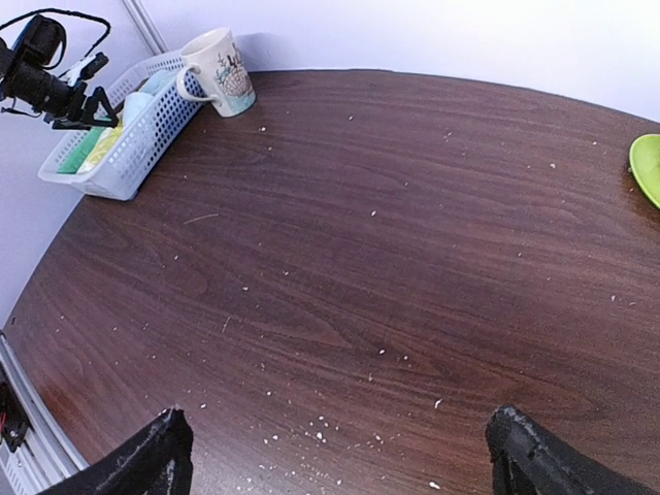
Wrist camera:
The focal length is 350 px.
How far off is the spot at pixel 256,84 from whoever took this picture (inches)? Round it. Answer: 24
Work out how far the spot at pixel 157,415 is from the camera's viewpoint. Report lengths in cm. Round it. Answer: 30
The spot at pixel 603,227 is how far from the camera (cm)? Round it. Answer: 30
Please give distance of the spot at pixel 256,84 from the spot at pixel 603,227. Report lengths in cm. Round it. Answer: 61
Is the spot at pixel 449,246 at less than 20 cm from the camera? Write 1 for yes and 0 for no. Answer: 0
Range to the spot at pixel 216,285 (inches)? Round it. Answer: 15
